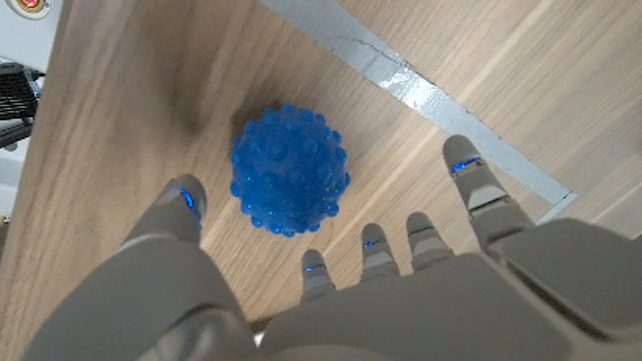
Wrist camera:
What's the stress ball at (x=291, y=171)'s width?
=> Close to 5.6 cm.
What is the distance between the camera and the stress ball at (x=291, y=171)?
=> 15.7 cm, roughly.
